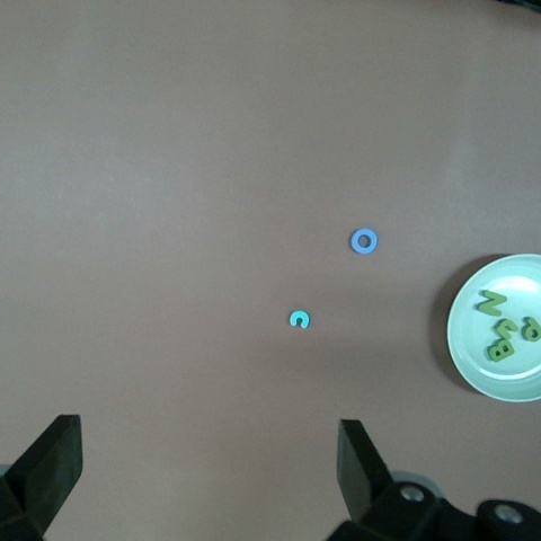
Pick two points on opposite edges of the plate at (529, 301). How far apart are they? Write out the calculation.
Real size: about 19.7 cm
Edge pixels: (521, 255), (521, 401)
Size in pixels = 401 - 255 = 146 px
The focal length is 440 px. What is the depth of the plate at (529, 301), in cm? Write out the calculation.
Distance = focal length * real size / size in pixels = 440 * 19.7 / 146 = 59.4 cm
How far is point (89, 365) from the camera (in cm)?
60.0
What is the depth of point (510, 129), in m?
0.573
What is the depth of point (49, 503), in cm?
12.5
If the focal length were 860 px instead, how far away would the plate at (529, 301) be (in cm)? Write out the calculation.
Distance = focal length * real size / size in pixels = 860 * 19.7 / 146 = 116.0 cm
